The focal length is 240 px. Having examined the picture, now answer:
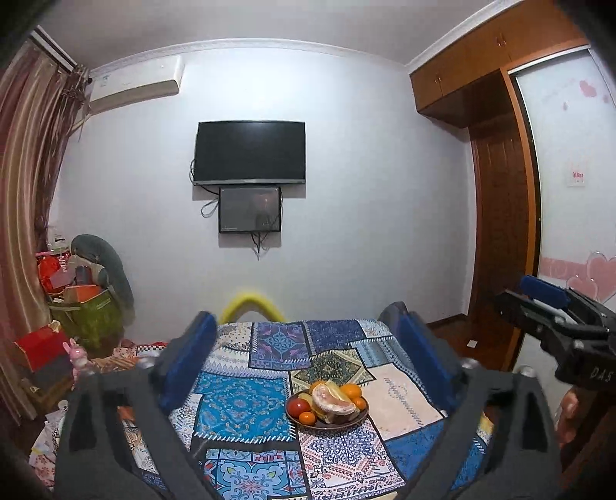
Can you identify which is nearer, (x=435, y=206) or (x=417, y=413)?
(x=417, y=413)

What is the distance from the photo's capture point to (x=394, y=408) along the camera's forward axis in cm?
45.3

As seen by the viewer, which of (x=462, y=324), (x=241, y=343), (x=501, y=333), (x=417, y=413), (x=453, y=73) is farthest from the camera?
(x=462, y=324)

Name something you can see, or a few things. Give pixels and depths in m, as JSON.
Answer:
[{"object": "patchwork cloth", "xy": [239, 408], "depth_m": 0.452}, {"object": "red tomato", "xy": [298, 405], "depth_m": 0.434}, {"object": "dark plate", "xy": [325, 426], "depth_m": 0.399}, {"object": "wall television", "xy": [250, 152], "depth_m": 1.395}, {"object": "peeled pomelo", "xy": [331, 400], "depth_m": 0.432}, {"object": "wooden wardrobe", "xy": [501, 231], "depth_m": 1.616}]

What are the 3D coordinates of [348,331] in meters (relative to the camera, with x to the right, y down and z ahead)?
(0.148, 0.313, 0.843)

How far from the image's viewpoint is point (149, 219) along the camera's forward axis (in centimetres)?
133.6

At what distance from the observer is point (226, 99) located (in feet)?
4.50

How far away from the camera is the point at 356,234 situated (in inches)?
66.59

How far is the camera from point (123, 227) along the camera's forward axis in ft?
4.21

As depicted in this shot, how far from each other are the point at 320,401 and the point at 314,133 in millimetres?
1603

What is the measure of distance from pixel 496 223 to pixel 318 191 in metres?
1.67

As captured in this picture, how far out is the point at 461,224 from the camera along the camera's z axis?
1.96 m

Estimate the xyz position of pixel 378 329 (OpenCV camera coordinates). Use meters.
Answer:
(0.269, 0.314, 0.853)

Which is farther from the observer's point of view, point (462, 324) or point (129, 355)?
point (462, 324)

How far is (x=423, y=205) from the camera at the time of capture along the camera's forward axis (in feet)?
5.98

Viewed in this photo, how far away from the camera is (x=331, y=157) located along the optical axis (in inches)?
62.82

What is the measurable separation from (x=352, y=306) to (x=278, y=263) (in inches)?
25.88

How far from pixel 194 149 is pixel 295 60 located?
105.6 centimetres
